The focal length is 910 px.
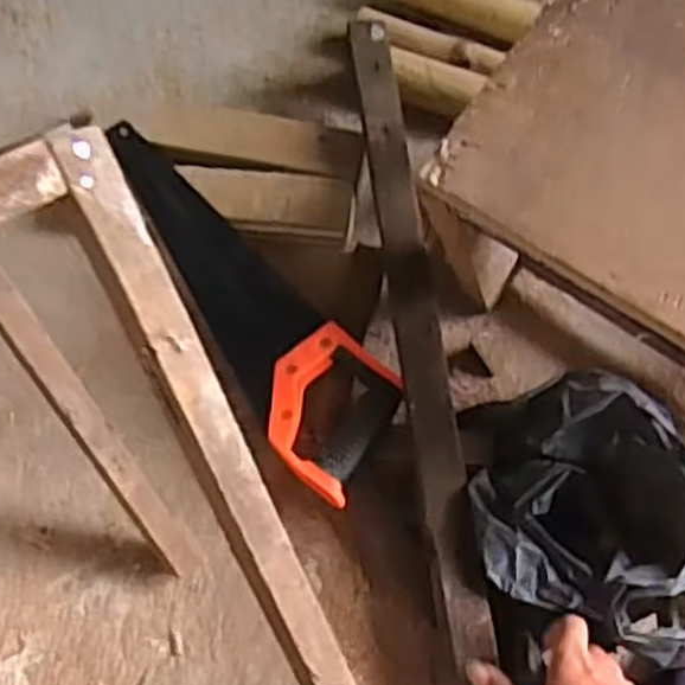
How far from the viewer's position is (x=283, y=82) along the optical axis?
100.4 cm

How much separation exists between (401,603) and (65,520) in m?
0.291

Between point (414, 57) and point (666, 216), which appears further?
point (414, 57)

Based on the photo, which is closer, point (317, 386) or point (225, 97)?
point (317, 386)

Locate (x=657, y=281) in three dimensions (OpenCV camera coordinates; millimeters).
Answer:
(208, -40, 593)

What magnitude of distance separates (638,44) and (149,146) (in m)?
0.473

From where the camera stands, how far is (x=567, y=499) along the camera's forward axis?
0.730 meters

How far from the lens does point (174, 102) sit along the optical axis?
0.985 metres

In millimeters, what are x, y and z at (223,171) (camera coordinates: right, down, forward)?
(-110, -160, 908)

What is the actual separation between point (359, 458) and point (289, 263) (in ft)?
0.662

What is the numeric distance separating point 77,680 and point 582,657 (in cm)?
39.7

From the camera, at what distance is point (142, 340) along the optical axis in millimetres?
430

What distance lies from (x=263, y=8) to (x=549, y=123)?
1.675 feet

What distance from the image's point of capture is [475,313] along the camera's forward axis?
2.761 feet

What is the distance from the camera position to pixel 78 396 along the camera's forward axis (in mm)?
682

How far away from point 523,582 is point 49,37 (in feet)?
2.570

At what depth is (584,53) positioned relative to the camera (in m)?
0.659

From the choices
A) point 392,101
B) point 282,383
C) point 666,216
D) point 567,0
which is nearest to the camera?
point 666,216

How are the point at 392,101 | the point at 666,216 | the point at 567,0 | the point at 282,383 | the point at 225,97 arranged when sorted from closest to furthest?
the point at 666,216 → the point at 567,0 → the point at 282,383 → the point at 392,101 → the point at 225,97

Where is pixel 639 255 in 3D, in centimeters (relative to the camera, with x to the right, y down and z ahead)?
(19.9, -5.8, 60.4)

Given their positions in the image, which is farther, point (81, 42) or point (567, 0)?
point (81, 42)

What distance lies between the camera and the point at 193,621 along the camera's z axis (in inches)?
28.53

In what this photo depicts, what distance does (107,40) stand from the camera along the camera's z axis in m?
1.056
